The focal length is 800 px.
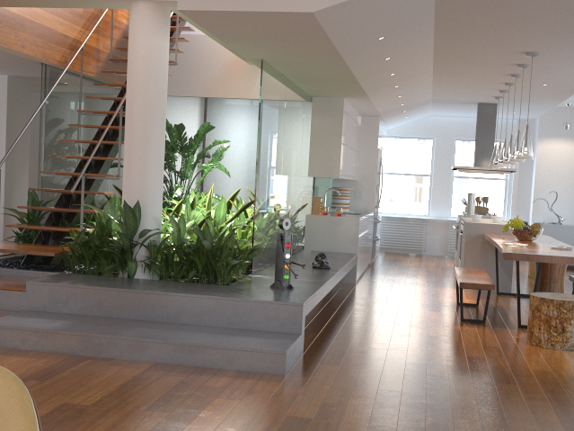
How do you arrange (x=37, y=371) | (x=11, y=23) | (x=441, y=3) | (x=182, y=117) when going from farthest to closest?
(x=182, y=117) > (x=11, y=23) > (x=441, y=3) > (x=37, y=371)

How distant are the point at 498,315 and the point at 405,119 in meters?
6.33

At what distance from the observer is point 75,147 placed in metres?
8.96

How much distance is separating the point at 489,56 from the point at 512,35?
108cm

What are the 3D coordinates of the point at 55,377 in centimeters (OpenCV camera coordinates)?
(-136, 95, 464)

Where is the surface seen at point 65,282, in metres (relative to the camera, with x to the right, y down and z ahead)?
(-1.67, 0.50, 5.98)

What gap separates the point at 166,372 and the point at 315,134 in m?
5.46

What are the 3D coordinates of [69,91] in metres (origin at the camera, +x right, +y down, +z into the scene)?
(-2.38, -1.35, 8.75)

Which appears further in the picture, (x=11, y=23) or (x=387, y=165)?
(x=387, y=165)

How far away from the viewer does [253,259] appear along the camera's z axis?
280 inches

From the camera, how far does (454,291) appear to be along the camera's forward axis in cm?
954

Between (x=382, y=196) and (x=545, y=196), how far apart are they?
110 inches

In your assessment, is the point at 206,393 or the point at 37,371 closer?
the point at 206,393

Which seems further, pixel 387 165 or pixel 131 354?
pixel 387 165

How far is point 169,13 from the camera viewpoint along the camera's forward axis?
6477 millimetres

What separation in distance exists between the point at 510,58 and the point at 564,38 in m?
1.13

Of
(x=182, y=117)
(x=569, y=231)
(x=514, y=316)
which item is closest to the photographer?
(x=514, y=316)

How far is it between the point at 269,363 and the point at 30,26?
4.42m

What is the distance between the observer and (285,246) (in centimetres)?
622

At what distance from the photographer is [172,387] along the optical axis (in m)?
4.56

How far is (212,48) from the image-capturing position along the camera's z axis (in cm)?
1065

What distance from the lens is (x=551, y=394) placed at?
4869 mm

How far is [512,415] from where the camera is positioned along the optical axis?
14.3ft
